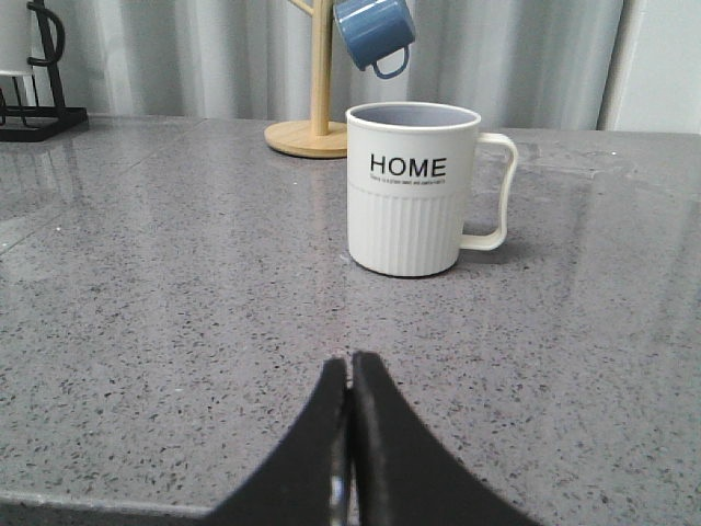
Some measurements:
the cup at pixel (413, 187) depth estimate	30.4 centimetres.
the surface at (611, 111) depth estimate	73.5 centimetres.
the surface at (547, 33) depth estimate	70.3 centimetres.
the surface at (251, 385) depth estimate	23.8 centimetres.
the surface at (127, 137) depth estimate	64.8 centimetres.
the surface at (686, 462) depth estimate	20.3 centimetres.
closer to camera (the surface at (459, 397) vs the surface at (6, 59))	The surface at (459, 397).
